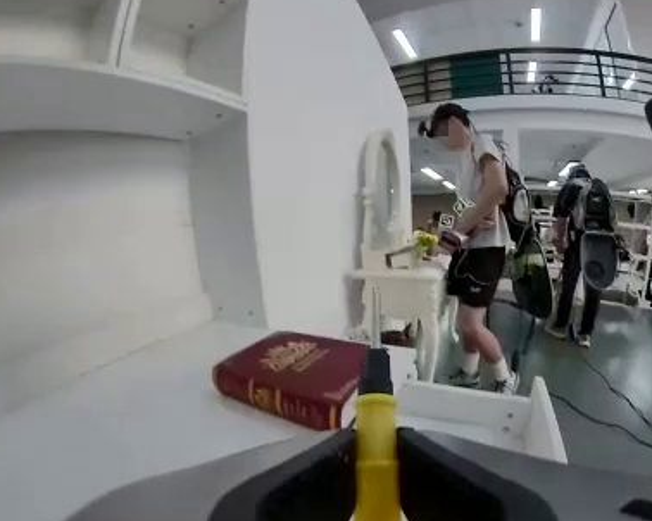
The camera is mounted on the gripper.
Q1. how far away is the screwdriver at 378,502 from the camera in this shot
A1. Roughly 8cm

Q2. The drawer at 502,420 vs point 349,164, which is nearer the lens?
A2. The drawer at 502,420

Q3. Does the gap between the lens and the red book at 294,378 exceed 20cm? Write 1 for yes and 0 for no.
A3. 1

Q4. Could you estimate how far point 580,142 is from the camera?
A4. Roughly 276cm

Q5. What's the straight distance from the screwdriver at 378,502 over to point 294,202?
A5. Roughly 103cm

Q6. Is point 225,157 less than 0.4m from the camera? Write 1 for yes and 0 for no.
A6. 0

